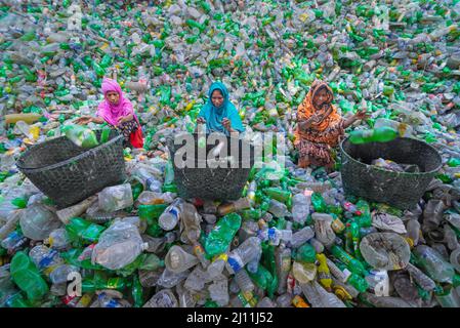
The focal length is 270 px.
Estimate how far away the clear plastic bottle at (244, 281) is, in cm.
183.0
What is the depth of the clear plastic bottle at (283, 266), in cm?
189.5
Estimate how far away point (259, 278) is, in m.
1.86
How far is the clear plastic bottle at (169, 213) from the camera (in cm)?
182.2
